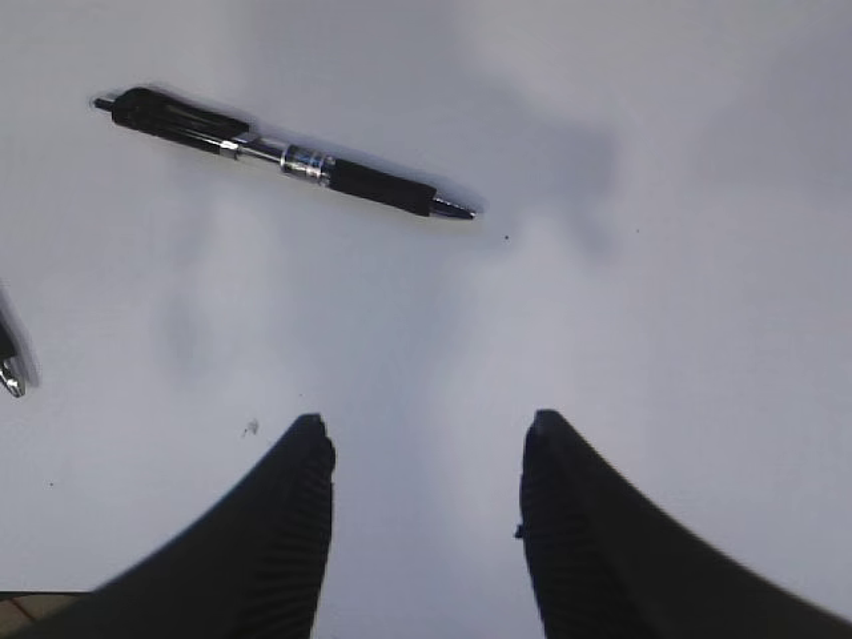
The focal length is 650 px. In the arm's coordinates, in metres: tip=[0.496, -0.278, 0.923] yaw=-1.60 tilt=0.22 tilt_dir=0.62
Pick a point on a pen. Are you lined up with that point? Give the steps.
Pen: at (143, 109)
Where the gripper would land: (462, 276)
Gap right in the image: about -0.119 m
Gap up in the image: about 0.060 m
Image right, in the arm's axes = (cos(yaw), sin(yaw)) = (cos(-1.60), sin(-1.60)) = (-0.029, -1.000)
Image up, in the arm's axes = (-sin(yaw), cos(yaw)) = (1.000, -0.029)
Move = gap right * image right + gap up * image up = -0.119 * (-0.029, -1.000) + 0.060 * (1.000, -0.029) = (0.063, 0.117) m
New position = tip + move = (0.496, -0.278) + (0.063, 0.117) = (0.559, -0.161) m
Length of the move = sqrt(0.063^2 + 0.117^2) = 0.133 m
Lined up (within 0.02 m)? 0.133 >= 0.02, so no
